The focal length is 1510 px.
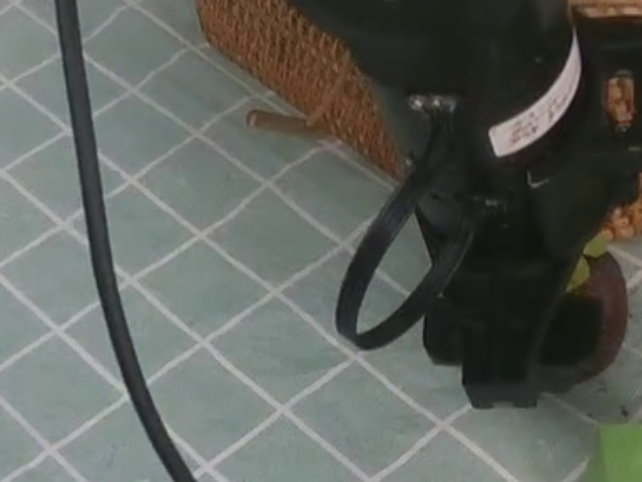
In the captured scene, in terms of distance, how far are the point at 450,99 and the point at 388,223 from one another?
4.9 cm

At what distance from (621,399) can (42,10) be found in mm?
364

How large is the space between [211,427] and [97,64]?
9.26 inches

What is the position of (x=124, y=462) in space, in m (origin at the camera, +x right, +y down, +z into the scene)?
(-0.076, 0.086, 0.584)

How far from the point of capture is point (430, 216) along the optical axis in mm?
504

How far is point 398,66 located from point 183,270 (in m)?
0.242

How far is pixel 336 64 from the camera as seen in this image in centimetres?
68.3

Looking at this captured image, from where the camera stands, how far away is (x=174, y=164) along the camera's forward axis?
2.305 ft

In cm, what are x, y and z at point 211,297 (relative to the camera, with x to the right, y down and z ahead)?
(-4.6, 2.4, 64.5)

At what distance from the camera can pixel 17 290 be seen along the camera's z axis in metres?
0.647

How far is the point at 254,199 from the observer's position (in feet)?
2.250

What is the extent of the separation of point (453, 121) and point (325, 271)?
206 mm

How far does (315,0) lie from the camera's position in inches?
16.32

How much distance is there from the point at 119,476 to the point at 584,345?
0.181 metres

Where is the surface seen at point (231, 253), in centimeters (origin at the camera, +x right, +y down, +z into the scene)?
(-3.9, 0.5, 66.2)

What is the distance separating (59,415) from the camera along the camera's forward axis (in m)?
0.600

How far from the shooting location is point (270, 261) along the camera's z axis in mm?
659

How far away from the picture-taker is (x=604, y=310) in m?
0.553
